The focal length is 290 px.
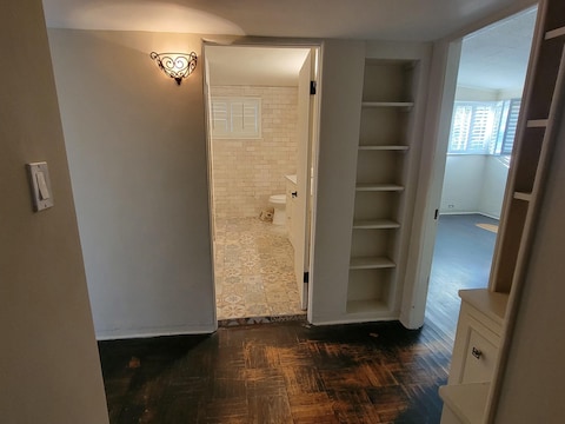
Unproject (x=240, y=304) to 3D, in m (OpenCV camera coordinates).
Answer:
(-0.40, 0.86, 2.67)

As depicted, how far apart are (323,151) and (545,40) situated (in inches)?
49.0

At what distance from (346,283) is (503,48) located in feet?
9.88

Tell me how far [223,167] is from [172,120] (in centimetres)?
320

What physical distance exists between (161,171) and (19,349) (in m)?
1.50

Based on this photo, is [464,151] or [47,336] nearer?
[47,336]

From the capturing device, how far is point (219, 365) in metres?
1.97

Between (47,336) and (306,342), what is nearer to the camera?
(47,336)

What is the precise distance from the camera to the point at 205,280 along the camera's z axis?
221cm

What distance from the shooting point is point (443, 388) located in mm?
988

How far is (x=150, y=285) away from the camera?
216cm

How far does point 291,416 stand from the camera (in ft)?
5.31

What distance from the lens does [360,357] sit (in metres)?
2.08

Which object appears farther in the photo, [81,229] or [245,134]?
[245,134]

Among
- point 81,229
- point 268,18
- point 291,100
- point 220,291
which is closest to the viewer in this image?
point 268,18

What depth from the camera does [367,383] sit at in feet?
6.09

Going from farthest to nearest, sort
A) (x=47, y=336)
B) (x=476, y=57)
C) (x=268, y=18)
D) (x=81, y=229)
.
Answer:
1. (x=476, y=57)
2. (x=81, y=229)
3. (x=268, y=18)
4. (x=47, y=336)

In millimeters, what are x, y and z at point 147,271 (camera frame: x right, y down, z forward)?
(-1024, 448, 2135)

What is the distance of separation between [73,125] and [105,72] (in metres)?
0.40

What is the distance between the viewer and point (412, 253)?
2.34 meters

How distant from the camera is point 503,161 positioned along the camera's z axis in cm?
565

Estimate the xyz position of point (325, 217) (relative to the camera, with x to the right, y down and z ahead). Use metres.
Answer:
(0.33, 0.04, 2.24)

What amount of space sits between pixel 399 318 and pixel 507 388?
193cm
